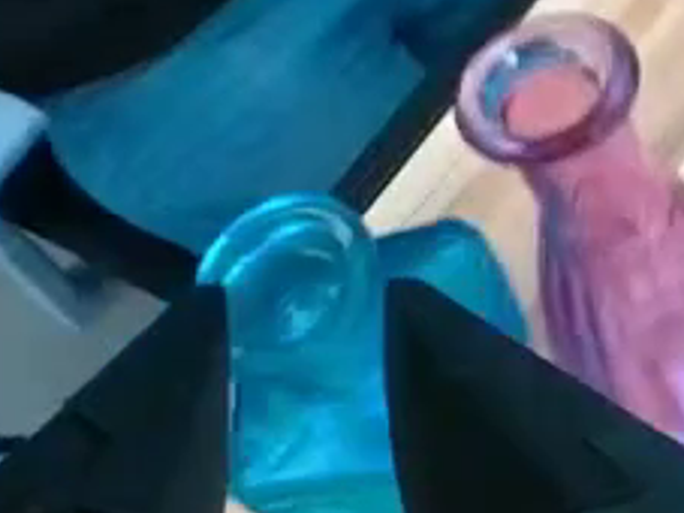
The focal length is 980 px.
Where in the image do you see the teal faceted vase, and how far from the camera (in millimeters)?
(332, 381), 229 millimeters

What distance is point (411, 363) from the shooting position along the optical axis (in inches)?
3.68

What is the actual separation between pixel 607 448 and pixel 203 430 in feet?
0.094

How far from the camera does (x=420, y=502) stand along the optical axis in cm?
9.4

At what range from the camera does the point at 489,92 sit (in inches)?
7.70

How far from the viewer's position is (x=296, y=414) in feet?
0.760

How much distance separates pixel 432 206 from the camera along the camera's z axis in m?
0.377

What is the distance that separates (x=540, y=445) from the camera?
72 mm

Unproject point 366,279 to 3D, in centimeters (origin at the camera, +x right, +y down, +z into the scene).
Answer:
(0.5, 0.5, 22.6)

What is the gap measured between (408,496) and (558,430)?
0.028 m

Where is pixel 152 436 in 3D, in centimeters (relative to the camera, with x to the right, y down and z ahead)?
(-1.4, 1.3, 7.0)

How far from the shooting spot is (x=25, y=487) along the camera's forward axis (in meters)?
0.062

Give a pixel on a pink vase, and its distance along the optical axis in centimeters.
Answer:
[667,276], 23.7 centimeters

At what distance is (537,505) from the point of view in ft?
0.228
